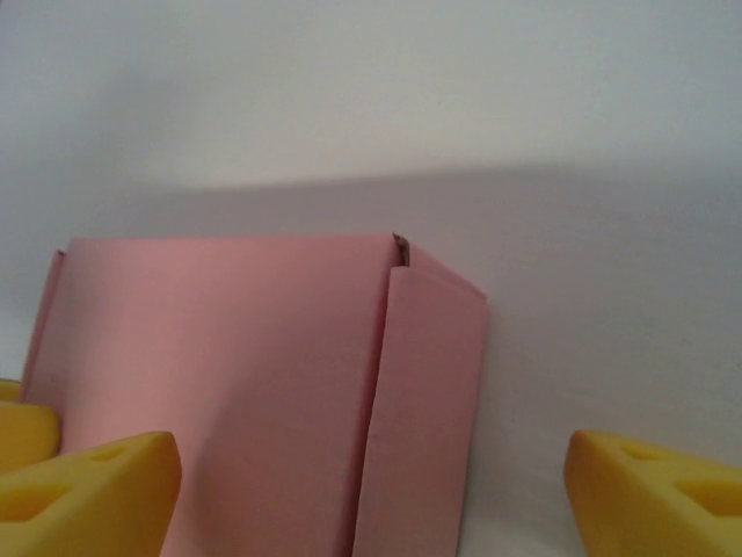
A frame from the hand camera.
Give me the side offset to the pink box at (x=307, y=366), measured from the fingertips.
Left: 0.014 m.

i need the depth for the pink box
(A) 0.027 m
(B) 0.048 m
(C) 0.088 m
C

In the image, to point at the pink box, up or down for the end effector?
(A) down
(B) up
B

